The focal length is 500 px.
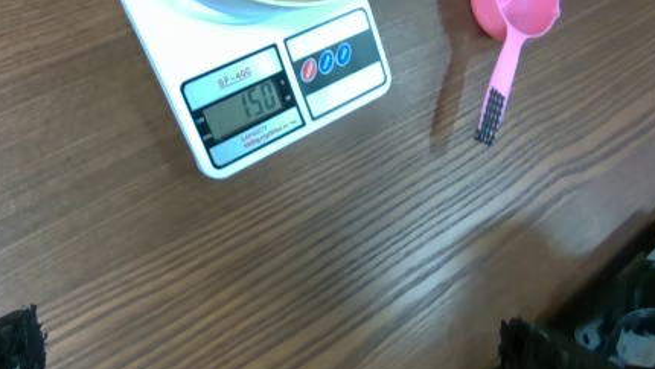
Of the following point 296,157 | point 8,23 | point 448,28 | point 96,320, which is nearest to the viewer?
point 8,23

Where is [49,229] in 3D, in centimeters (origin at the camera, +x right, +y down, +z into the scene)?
(-15.2, 2.5, 25.9)

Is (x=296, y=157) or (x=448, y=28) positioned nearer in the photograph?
(x=296, y=157)

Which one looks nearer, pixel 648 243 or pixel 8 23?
pixel 8 23

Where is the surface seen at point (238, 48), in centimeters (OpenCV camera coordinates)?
(-5.3, -8.1, 28.7)

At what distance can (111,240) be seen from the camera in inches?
10.83

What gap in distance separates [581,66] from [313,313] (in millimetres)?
345

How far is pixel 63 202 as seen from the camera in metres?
0.262

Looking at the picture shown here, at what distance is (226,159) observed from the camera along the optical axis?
0.292 meters

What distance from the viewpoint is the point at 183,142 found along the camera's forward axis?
29.4cm

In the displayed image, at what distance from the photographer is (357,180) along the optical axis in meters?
0.357

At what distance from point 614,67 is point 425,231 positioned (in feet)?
0.917

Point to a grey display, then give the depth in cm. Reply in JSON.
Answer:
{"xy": [242, 102], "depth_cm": 29.4}

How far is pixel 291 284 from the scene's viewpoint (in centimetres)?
33.3

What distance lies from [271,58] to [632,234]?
0.421 meters

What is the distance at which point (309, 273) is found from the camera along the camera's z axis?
1.114ft

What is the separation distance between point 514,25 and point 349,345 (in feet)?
0.941

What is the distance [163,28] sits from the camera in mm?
262
